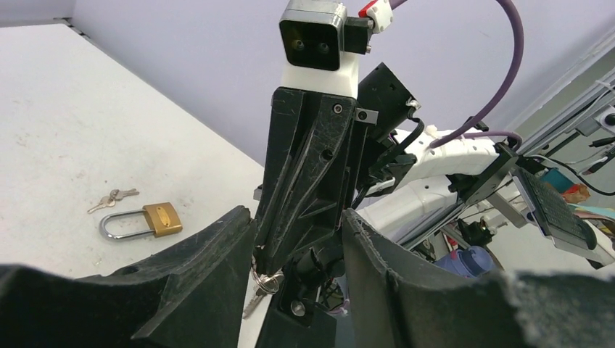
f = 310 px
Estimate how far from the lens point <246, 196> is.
69.4 cm
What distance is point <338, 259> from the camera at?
53.8 cm
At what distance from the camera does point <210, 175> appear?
66.9 cm
